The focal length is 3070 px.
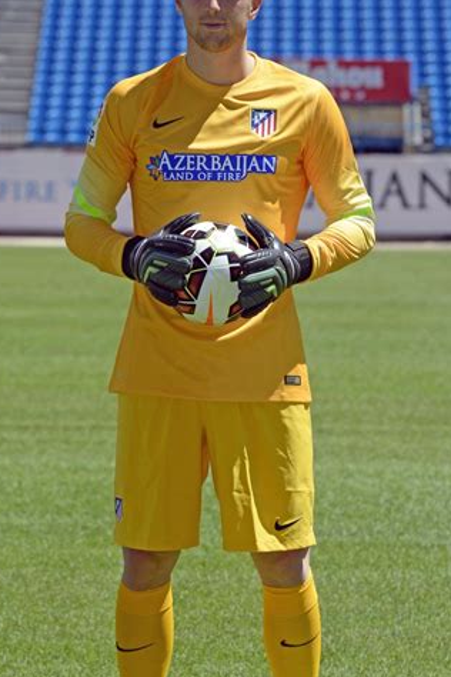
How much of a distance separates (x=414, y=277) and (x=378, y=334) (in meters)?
11.1

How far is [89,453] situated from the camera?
1747cm

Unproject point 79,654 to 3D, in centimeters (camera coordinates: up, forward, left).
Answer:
(-108, 1046, 50)

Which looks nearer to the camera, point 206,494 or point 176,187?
point 176,187

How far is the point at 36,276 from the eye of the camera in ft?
124

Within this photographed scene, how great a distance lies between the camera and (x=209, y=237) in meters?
7.35

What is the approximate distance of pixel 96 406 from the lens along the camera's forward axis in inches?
807

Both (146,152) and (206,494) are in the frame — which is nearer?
(146,152)

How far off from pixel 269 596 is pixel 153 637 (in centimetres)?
33

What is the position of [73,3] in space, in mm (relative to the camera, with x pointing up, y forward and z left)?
(7251, 66672, 3294)

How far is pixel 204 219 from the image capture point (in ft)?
24.9

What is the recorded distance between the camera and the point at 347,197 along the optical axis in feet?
26.2

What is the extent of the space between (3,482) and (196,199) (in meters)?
8.40

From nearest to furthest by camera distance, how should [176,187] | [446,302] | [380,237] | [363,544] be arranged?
[176,187] → [363,544] → [446,302] → [380,237]

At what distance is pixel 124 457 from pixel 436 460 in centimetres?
952

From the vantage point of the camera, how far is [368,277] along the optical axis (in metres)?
38.9

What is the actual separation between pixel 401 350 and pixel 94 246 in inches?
708

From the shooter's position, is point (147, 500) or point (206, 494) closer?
point (147, 500)

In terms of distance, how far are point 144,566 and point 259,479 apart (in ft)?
1.28

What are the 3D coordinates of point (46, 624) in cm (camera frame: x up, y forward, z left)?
(-104, 1115, 65)

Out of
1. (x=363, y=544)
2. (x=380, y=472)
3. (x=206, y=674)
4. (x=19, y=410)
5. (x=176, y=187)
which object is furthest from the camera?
(x=19, y=410)

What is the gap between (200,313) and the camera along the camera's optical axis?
24.2ft

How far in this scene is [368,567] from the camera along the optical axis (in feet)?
42.0
